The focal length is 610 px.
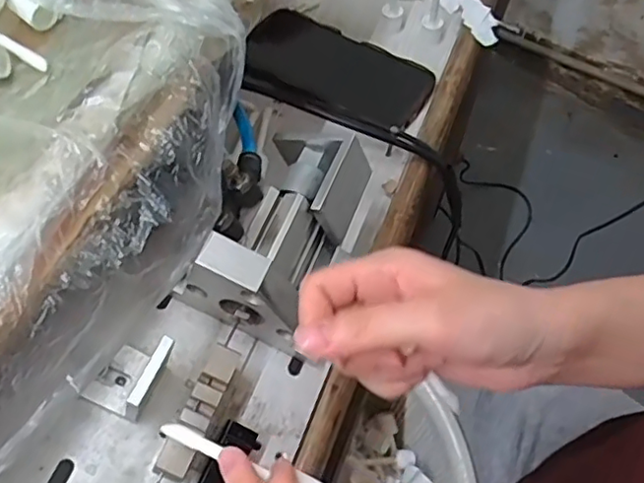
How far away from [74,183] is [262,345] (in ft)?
0.513

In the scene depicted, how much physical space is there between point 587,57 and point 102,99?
1.495 m

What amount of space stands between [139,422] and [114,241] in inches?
4.65

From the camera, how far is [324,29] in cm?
55.8

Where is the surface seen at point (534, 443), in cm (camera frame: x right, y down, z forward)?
(17.1, 16.2, 49.0)

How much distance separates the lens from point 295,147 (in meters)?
0.402

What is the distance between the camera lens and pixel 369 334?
0.255m

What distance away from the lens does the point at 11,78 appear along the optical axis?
335 mm

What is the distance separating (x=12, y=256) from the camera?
0.244 metres

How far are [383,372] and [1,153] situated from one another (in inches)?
8.40

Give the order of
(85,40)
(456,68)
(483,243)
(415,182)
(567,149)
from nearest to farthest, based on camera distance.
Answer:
(85,40), (415,182), (456,68), (483,243), (567,149)

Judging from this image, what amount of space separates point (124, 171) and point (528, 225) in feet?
3.748

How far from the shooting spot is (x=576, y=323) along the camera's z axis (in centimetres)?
27.5

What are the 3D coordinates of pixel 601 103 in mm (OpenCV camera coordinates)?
(714, -354, 1559)

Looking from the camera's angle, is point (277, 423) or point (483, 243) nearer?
point (277, 423)

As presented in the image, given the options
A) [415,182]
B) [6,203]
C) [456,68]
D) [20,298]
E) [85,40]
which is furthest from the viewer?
[456,68]

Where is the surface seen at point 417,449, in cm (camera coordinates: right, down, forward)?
(9.4, 20.6, 60.3)

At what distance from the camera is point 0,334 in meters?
0.233

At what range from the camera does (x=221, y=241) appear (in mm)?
319

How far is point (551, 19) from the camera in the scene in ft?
5.004

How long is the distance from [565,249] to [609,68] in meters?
0.523

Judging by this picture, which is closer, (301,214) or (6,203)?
(6,203)

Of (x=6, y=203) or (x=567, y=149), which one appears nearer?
(x=6, y=203)
